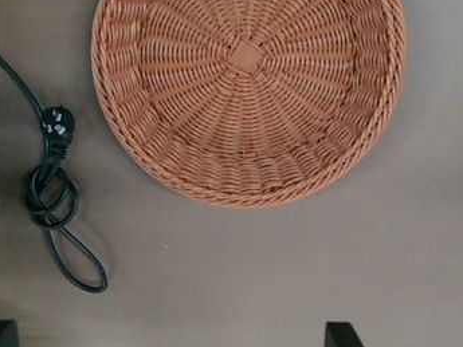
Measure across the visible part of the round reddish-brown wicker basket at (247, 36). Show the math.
Physical size ~ 28.8 cm
Opposite edges: (93, 48), (404, 48)
Size in the image = 404 - 93 = 311 px
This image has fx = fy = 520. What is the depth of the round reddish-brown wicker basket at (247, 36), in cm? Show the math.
Depth = focal length * physical size / size in the image = 520 * 28.8 / 311 = 48.2 cm
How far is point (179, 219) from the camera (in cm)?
59.6
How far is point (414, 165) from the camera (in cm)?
56.4
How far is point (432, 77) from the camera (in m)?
0.534
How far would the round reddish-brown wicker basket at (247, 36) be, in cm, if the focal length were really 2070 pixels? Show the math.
Depth = focal length * physical size / size in the image = 2070 * 28.8 / 311 = 191.7 cm
